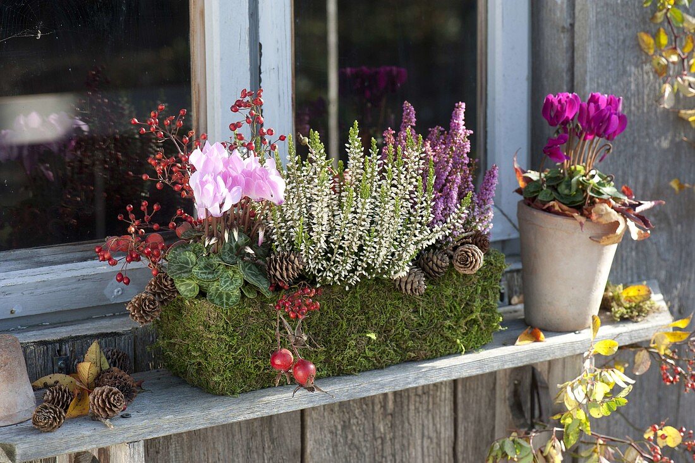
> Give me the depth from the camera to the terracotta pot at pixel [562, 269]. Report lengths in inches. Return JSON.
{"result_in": 50.6}
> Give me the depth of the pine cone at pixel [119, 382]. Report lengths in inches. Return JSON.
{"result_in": 43.3}
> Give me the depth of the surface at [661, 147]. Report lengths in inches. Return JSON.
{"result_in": 59.1}
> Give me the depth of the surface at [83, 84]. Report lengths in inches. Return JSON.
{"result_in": 46.8}
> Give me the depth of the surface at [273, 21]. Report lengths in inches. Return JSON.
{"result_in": 49.8}
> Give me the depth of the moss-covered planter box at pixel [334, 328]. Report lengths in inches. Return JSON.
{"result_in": 45.6}
